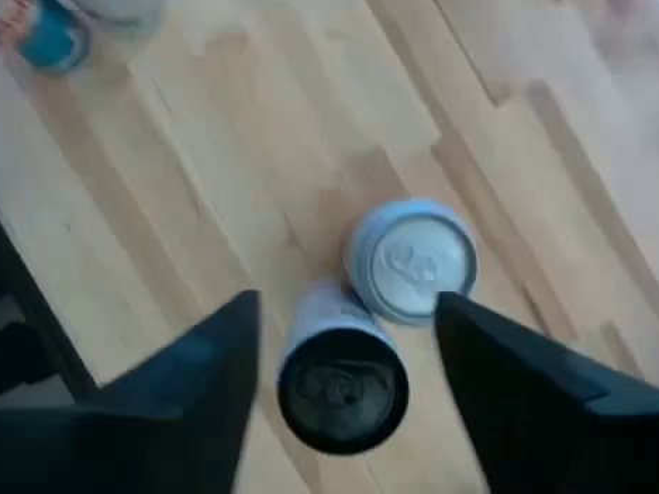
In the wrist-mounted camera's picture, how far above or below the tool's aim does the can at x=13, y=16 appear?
8.3 centimetres up.

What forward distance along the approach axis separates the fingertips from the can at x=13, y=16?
18.6 centimetres.

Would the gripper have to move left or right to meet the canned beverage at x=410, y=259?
Right.

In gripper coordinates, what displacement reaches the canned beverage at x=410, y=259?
3.5 centimetres right; 3.2 centimetres down; 10.9 centimetres forward.

